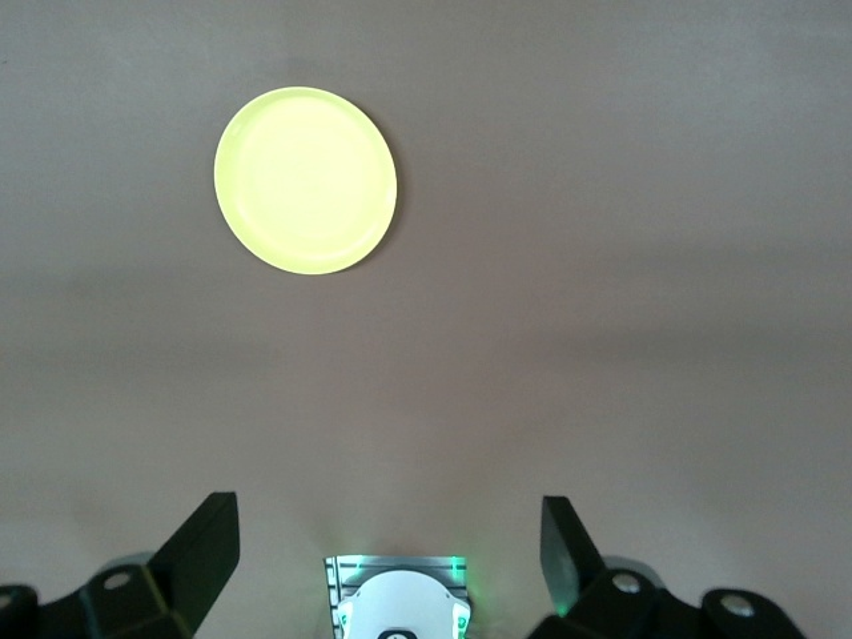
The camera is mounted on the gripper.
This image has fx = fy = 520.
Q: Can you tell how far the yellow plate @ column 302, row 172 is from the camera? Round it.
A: ~21 in
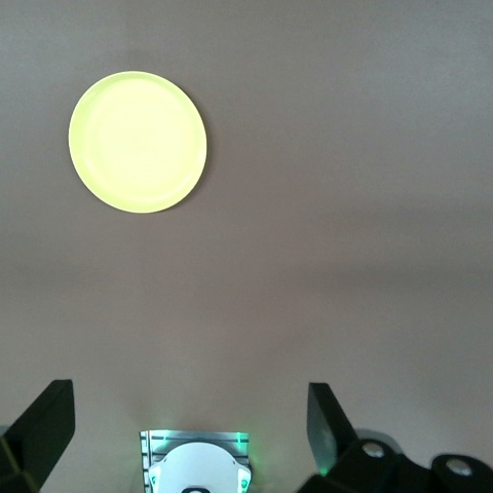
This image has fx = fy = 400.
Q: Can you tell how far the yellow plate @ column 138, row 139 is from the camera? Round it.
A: ~21 in
